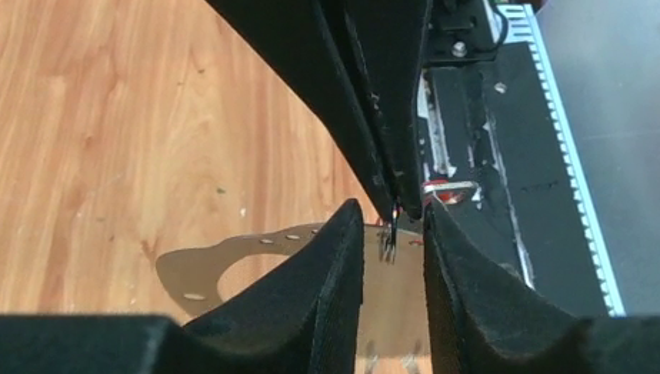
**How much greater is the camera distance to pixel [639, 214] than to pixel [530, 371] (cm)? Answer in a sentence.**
Pixel [639, 214] sits 42.3 centimetres further back.

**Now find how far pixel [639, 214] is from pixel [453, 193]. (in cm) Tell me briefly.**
Close to 14.7 centimetres.

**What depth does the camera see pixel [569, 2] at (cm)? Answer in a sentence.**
That's 57.4 centimetres.

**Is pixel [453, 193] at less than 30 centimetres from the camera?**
No

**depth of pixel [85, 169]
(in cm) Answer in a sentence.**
That's 49.4 centimetres.

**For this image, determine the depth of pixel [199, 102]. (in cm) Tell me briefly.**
Approximately 52.2 centimetres.

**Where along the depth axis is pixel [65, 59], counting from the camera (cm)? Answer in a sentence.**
The depth is 54.4 centimetres.

